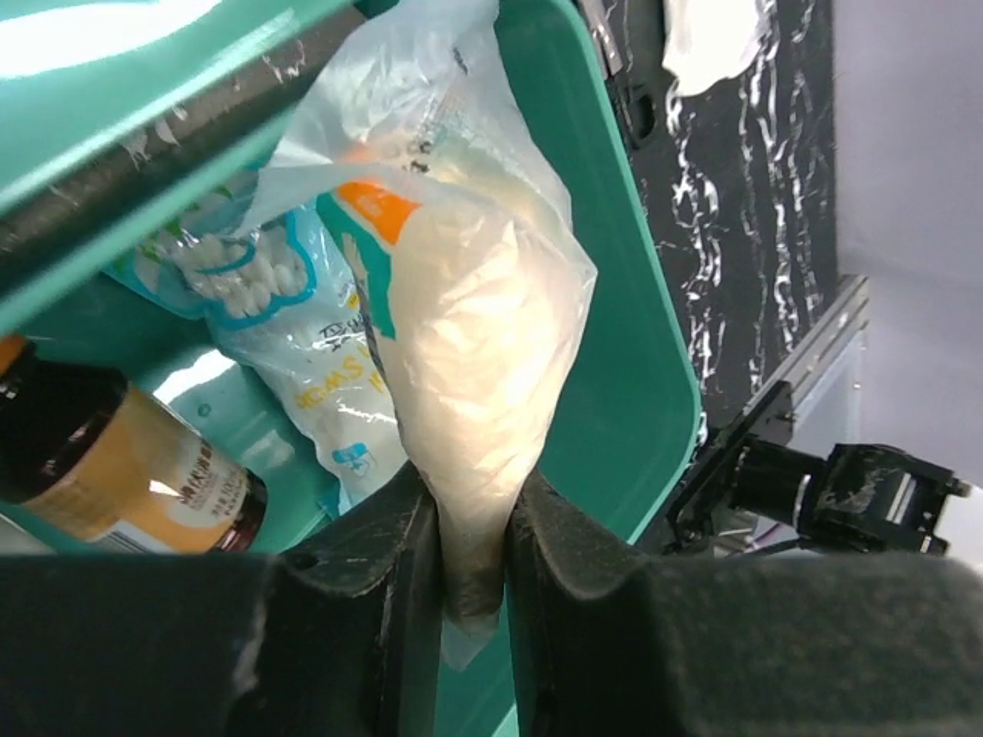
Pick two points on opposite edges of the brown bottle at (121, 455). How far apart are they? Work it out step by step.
Physical span ≈ 4.2 cm
Edges: (92, 540), (143, 394)
Apparent span = √((143 - 92)² + (540 - 394)²) = 155 px
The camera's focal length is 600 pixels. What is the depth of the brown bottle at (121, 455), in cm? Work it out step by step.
Distance = focal length · physical span / apparent span = 600 · 4.2 / 155 = 16.3 cm
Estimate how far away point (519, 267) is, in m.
0.090
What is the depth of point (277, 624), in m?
0.037
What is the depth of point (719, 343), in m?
0.463
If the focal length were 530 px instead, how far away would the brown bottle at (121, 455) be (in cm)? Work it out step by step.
Distance = focal length · physical span / apparent span = 530 · 4.2 / 155 = 14.4 cm
